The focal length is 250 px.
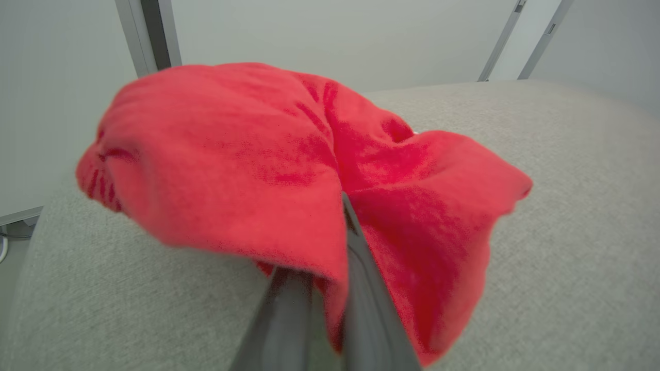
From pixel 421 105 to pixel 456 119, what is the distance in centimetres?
4.0

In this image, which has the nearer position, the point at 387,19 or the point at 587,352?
the point at 587,352

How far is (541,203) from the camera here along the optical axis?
17.2 centimetres

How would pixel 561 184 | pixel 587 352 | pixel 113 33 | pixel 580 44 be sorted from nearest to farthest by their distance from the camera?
1. pixel 587 352
2. pixel 561 184
3. pixel 113 33
4. pixel 580 44

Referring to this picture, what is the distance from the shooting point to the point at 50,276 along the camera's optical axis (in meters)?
0.127

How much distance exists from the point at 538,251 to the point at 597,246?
0.046 meters

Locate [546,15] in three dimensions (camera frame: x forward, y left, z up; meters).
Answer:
(0.620, -0.577, 0.445)

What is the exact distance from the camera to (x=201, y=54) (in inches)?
17.95

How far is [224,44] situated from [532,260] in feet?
1.785

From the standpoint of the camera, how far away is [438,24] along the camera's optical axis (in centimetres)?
69.8

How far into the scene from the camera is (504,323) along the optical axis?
0.360ft

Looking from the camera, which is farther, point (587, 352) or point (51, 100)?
point (51, 100)

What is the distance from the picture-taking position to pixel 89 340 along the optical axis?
0.337 ft

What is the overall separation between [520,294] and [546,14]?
0.855 meters

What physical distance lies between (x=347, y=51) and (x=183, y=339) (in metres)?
0.653

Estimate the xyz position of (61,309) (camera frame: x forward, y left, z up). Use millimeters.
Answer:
(114, 127, -60)

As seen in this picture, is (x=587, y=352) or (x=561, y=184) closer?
(x=587, y=352)

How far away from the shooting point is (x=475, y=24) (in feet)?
2.535

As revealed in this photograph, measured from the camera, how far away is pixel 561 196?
0.180m

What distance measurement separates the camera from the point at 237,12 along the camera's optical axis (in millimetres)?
443

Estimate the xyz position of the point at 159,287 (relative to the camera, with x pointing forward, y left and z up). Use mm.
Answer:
(117, 79, -48)

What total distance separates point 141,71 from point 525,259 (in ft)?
1.868

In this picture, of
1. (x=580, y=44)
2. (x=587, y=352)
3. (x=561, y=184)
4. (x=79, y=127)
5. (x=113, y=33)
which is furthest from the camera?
(x=580, y=44)
